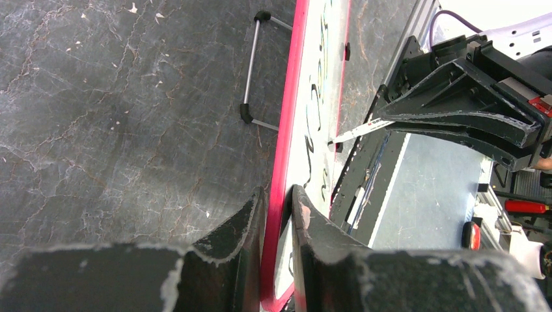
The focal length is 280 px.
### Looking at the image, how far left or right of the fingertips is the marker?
Right: 102mm

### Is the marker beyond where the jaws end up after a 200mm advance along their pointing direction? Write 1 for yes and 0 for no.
0

